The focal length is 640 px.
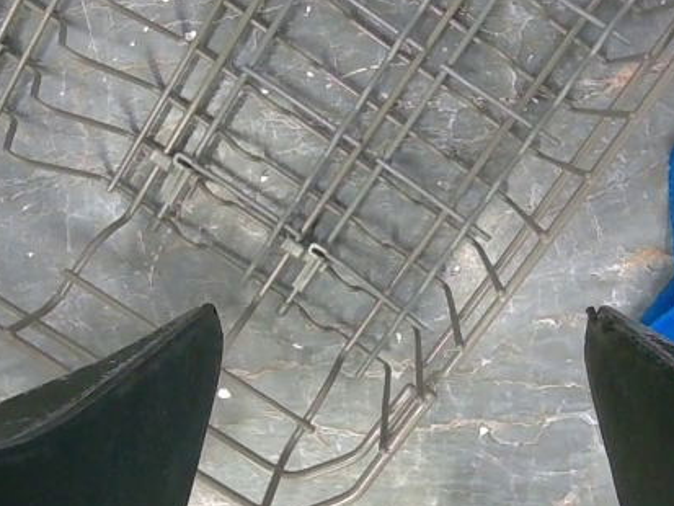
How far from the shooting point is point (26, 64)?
35.4 centimetres

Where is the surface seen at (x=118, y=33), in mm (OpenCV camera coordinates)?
(-114, -115, 347)

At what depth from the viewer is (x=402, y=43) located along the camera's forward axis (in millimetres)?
328

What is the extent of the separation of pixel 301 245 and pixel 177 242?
0.07m

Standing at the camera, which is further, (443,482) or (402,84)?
(443,482)

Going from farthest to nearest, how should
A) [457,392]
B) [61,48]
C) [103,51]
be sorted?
[457,392], [103,51], [61,48]

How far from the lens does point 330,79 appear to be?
0.34m

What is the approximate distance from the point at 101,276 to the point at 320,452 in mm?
167

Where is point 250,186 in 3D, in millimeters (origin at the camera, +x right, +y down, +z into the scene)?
(-47, -36, 358)

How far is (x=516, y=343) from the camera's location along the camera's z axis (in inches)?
14.32

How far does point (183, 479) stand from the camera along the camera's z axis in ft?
0.42

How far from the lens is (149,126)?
355 mm

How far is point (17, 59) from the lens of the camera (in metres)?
0.35

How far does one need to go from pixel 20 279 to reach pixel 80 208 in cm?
5.9

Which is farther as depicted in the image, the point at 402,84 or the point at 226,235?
the point at 226,235

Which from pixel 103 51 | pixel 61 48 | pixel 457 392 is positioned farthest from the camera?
pixel 457 392

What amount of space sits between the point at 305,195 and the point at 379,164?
0.147ft

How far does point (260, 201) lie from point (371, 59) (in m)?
0.10

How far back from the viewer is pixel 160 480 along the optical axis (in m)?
0.12

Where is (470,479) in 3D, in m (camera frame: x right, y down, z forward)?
(0.083, 0.141, 0.388)

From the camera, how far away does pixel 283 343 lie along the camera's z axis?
38.0 centimetres

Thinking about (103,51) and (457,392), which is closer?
(103,51)
